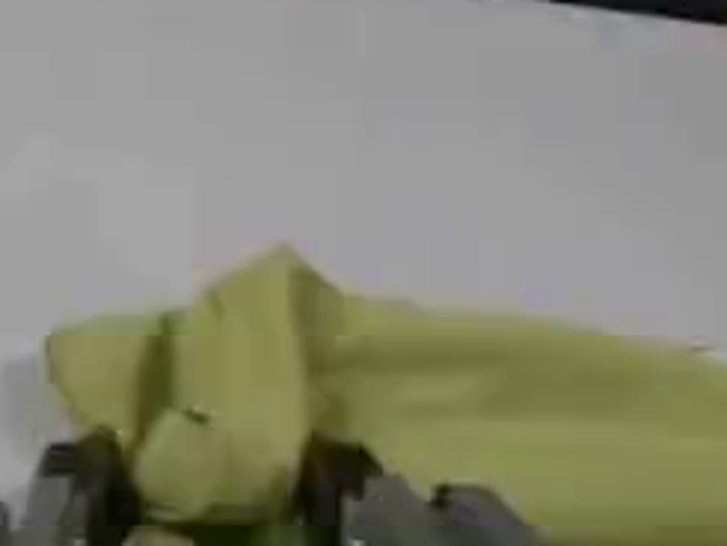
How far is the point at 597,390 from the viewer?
27.4cm

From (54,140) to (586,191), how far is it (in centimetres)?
21.3

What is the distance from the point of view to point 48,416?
0.235 meters

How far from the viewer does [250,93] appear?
1.398ft

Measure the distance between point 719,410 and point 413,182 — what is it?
15.0 centimetres

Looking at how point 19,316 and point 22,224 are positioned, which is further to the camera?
point 22,224

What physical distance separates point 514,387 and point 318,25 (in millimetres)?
301

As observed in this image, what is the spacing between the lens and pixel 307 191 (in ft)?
1.190

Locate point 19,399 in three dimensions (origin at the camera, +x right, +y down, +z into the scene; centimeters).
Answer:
(-8.6, 3.2, 23.7)

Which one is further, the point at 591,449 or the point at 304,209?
the point at 304,209

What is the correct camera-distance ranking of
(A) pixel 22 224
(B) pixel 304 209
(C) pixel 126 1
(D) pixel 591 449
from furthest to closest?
(C) pixel 126 1 → (B) pixel 304 209 → (A) pixel 22 224 → (D) pixel 591 449

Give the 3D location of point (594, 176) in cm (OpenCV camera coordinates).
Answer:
(9.2, -4.0, 43.3)

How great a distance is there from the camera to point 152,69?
1.396 feet

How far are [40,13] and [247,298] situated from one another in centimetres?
27.4

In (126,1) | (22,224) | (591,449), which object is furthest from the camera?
(126,1)

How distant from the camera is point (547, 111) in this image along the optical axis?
1.587 ft

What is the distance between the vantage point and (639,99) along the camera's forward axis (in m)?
0.526

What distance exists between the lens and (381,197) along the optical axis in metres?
0.374

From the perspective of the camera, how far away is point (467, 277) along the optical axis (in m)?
0.339

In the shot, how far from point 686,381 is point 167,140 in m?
0.198

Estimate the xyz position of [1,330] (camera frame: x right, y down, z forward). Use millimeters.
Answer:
(-99, 16, 256)
